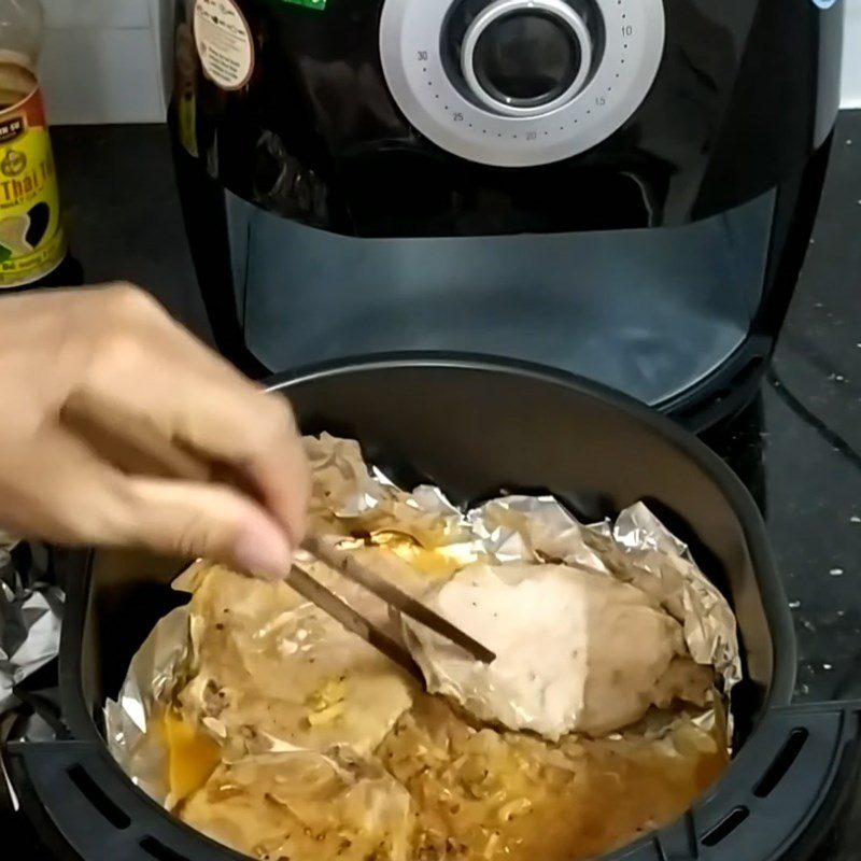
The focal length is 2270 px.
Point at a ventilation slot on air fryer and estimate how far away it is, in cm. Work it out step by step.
Position in the image: (781, 763)
Endpoints: (758, 798), (804, 730)
Size in the image = √((804 - 758)² + (798 - 730)²) = 82 px
Actual size ≈ 2.5 cm
Distance = focal length · actual size / size in the image = 2270 · 2.5 / 82 = 69.2 cm
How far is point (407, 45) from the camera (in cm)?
75.4
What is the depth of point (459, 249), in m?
0.904
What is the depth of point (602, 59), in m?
0.759
